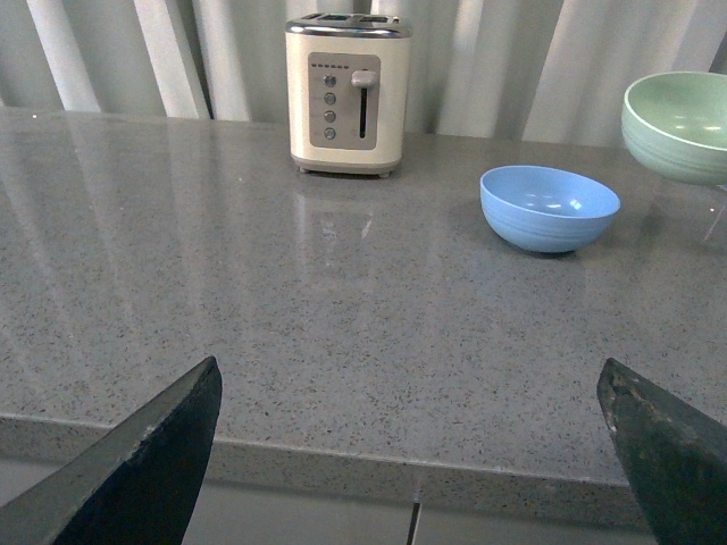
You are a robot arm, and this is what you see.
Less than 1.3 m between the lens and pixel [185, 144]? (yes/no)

Yes.

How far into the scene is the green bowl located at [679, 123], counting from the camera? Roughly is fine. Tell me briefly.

Maybe 0.46 m.

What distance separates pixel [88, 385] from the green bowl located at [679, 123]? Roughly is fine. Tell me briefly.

Around 0.57 m, point to point.

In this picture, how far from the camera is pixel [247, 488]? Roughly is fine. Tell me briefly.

0.27 m, roughly.

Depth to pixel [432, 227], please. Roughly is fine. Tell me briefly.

About 0.49 m.

